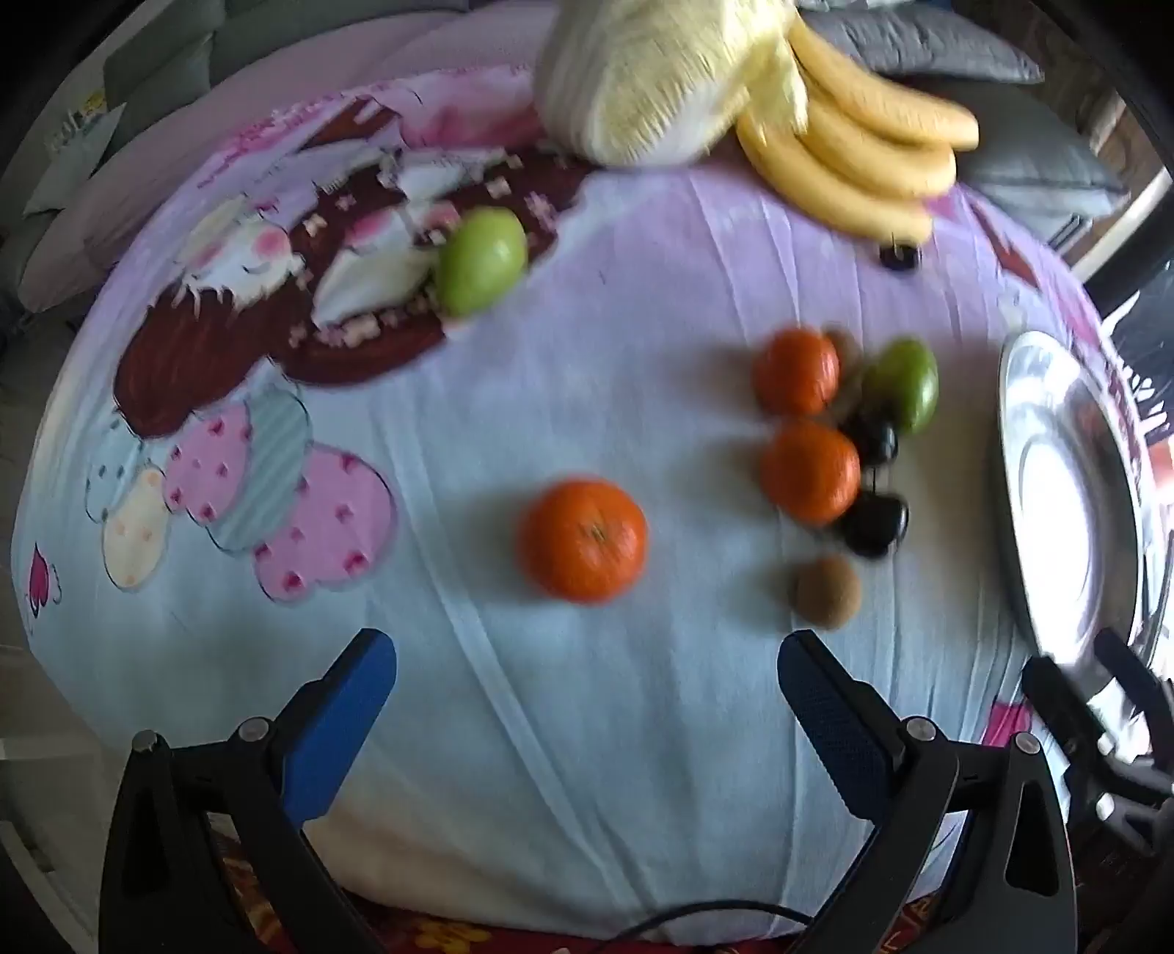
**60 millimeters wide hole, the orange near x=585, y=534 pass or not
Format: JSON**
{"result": true}

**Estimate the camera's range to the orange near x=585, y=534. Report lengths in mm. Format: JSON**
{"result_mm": 122}

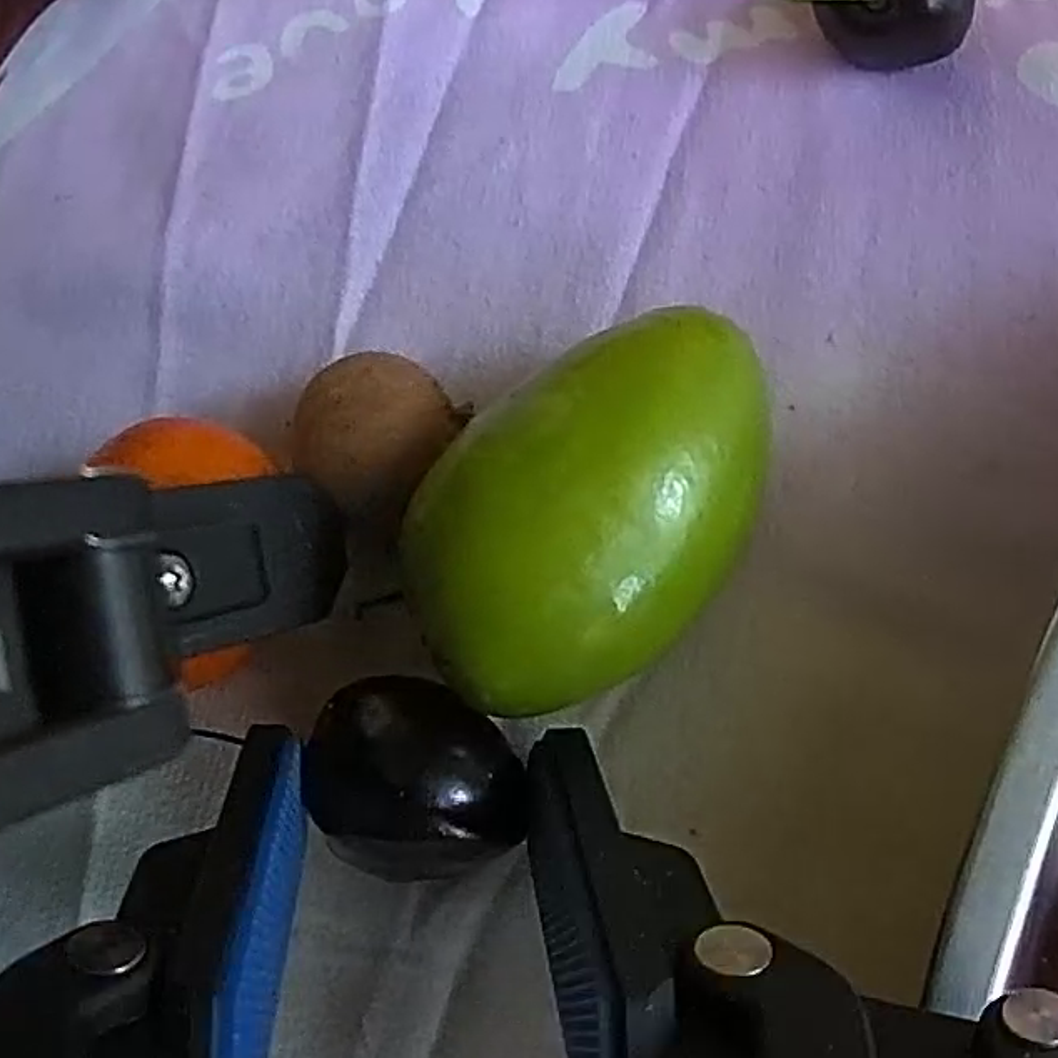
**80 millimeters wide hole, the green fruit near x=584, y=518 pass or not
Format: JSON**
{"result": true}

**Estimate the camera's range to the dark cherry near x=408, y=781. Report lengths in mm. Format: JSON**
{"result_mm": 112}

